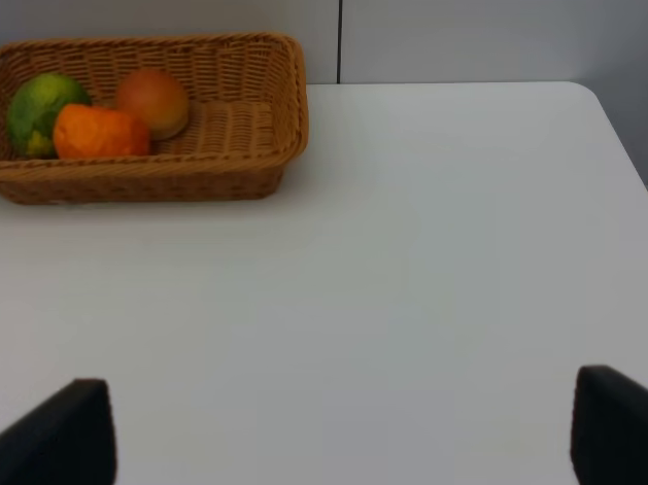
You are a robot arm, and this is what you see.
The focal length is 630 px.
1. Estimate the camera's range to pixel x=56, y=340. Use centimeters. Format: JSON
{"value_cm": 44.5}
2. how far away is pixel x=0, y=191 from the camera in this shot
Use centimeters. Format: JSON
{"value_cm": 51.6}
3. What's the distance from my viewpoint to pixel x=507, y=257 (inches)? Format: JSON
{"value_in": 19.7}
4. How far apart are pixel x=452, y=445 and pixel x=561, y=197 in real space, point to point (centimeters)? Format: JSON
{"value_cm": 26.5}
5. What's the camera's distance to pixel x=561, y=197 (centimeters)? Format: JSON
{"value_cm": 55.1}
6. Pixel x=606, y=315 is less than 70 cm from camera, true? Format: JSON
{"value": true}
